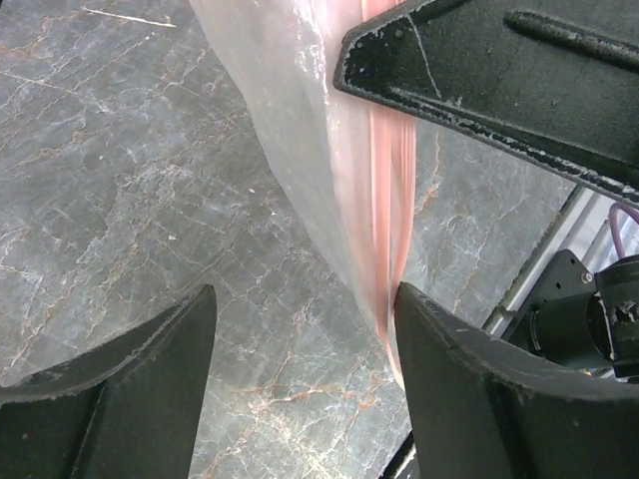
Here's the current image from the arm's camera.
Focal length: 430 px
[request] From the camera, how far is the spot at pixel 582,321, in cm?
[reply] 34.5
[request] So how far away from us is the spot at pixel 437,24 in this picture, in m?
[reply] 0.088
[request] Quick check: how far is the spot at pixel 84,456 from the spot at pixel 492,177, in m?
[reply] 0.456
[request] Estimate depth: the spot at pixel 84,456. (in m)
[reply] 0.061
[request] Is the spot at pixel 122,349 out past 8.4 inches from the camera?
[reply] No.
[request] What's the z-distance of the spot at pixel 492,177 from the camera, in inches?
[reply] 17.8
